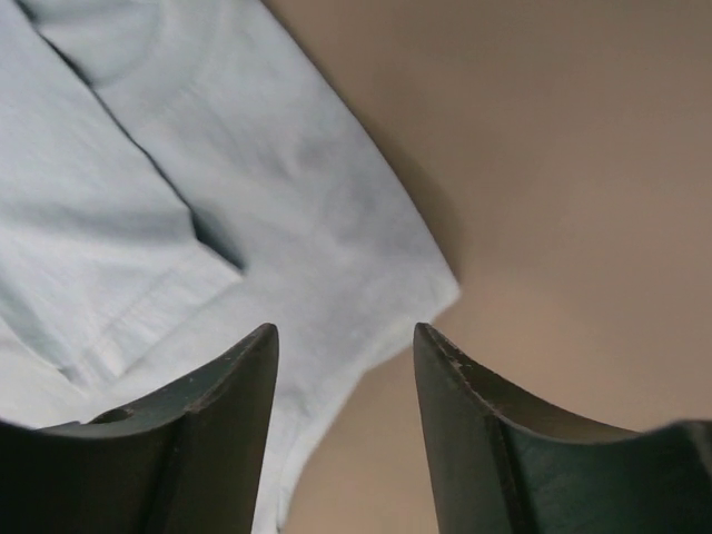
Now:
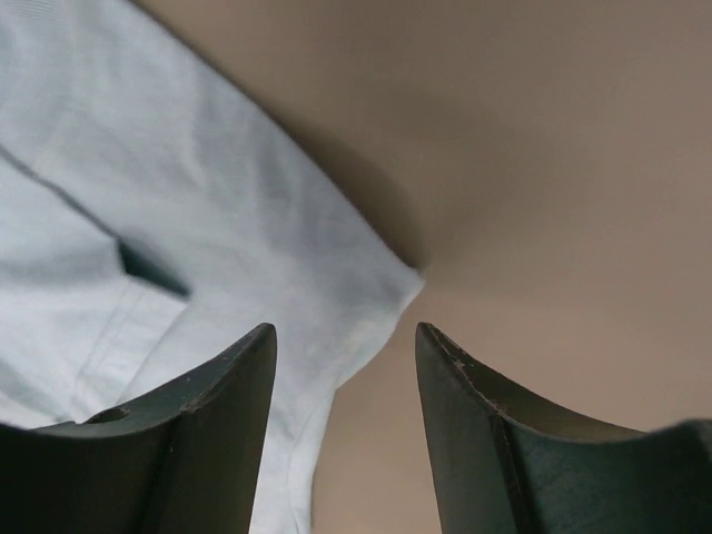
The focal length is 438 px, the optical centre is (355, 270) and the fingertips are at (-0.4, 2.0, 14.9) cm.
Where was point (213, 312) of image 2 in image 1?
[260, 289]
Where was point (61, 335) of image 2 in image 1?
[100, 287]
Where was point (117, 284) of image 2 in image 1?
[184, 248]
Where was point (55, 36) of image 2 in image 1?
[200, 32]
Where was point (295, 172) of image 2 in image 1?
[379, 182]
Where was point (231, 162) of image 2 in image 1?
[325, 164]
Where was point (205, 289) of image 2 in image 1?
[260, 267]
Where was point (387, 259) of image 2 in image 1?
[438, 265]
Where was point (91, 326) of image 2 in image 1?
[136, 283]
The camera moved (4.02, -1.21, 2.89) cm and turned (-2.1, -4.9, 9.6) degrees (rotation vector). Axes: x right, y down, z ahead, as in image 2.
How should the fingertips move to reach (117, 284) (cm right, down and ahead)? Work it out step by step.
Match in image 1: (184, 248)
Lens distortion: small
With the camera's turn undone = (184, 248) rotated by (2.1, 4.9, -9.6) degrees = (223, 258)
Shift in x = 223 - 117 = 106 px
Pixels from centre = 223 - 355 = -132 px
Depth = (focal length × move right - pixels from centre × move ahead) / shift = (438 × 4.02 - (-132) × 2.89) / 106 = (1760.76 - (-381.48)) / 106 = 2142.24 / 106 = 20.2 cm
Right of the camera = (x - centre x) × depth / focal length = (117 - 355) × 20.2 / 438 = -11.0 cm
Down from the camera = (y - centre y) × depth / focal length = (284 - 270) × 20.2 / 438 = 0.6 cm
Offset = (right, down, depth) - fingertips = (-11.0, 0.6, 20.2) - (-0.4, 2.0, 14.9) = (-10.6, -1.4, 5.3) cm
Between the fingers? no
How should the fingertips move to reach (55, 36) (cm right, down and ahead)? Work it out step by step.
Match in image 1: (200, 32)
Lens distortion: small
With the camera's turn undone = (200, 32) rotated by (2.1, 4.9, -9.6) degrees = (200, 44)
Shift in x = 200 - 55 = 145 px
Pixels from centre = 200 - 355 = -155 px
Depth = (focal length × move right - pixels from centre × move ahead) / shift = (438 × 4.02 - (-155) × 2.89) / 145 = (1760.76 - (-447.95)) / 145 = 2208.71 / 145 = 15.2 cm
Right of the camera ≈ -10.6 cm
Down from the camera ≈ -8.3 cm
Offset = (right, down, depth) - fingertips = (-10.6, -8.3, 15.2) - (-0.4, 2.0, 14.9) = (-10.2, -10.3, 0.3) cm
Between the fingers? no
